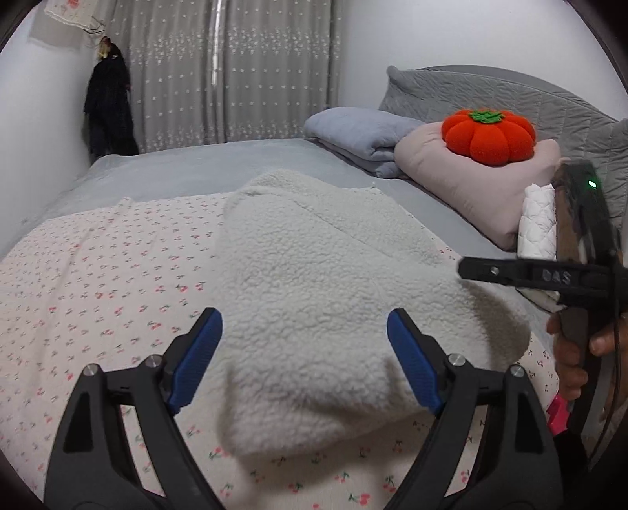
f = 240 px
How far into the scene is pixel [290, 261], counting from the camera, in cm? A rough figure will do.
18 cm.

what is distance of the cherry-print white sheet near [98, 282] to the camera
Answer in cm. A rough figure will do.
About 28 cm from the camera.

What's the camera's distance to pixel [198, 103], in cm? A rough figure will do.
I'd say 182 cm.

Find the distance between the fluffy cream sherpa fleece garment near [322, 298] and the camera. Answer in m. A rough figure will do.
It's roughly 0.16 m from the lens.

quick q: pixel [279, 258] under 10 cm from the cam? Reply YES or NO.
NO

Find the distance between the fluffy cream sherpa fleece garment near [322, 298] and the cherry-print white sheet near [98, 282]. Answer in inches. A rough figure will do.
Around 14 in.

